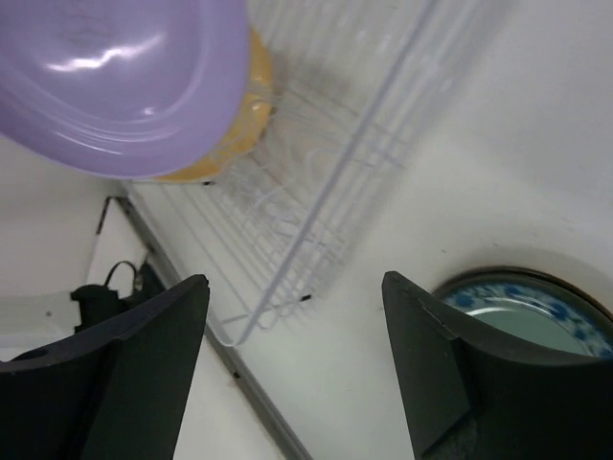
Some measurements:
**Question:** Can you tell how far the spot at 136,75 is from the camera? A rough figure will do. Tell me briefly.
**Answer:** Depth: 23 centimetres.

**Question:** Find the distance between the spot at 130,247 and the spot at 354,443. A rough figure will do. Tell me briefly.
**Answer:** I'd say 53 centimetres.

**Question:** Estimate the real-world distance between the spot at 136,75 and the spot at 429,124. A rough figure will do. Tell me briefly.
**Answer:** Looks like 23 centimetres.

**Question:** From the camera, how far is the spot at 130,247? A rough figure will do. Tell me briefly.
**Answer:** The depth is 69 centimetres.

**Question:** Report the depth value at the spot at 186,145. A rough figure will do. Tell me briefly.
**Answer:** Maybe 24 centimetres.

**Question:** Does the camera see the spot at 429,124 at a greater distance than the spot at 277,180? (Y/N)
**Answer:** N.

**Question:** The spot at 354,443: less than 20 centimetres from camera? (Y/N)
**Answer:** N.

**Question:** Quick one: depth of the spot at 115,434? A rough figure will do. Tell me briefly.
**Answer:** 8 centimetres or so.

